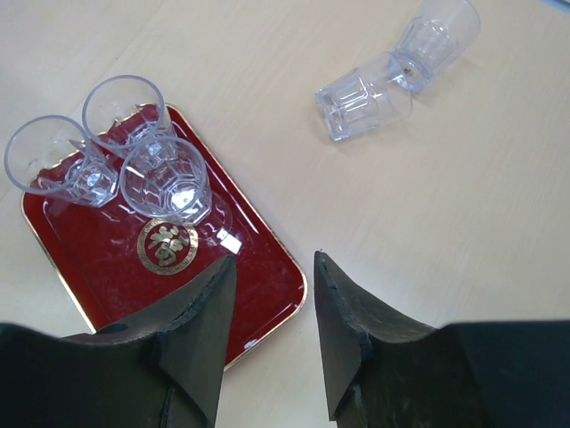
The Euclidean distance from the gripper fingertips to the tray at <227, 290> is 31 millimetres.
